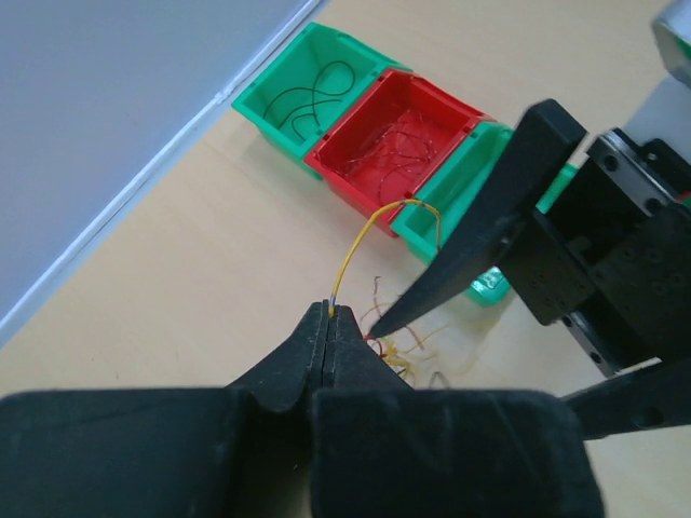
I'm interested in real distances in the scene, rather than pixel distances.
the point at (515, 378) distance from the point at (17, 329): 61.5 cm.
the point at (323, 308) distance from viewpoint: 13.6 cm.
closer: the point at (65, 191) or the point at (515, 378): The point at (515, 378).
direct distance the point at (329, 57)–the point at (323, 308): 48.8 cm.
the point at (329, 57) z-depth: 53.7 cm.
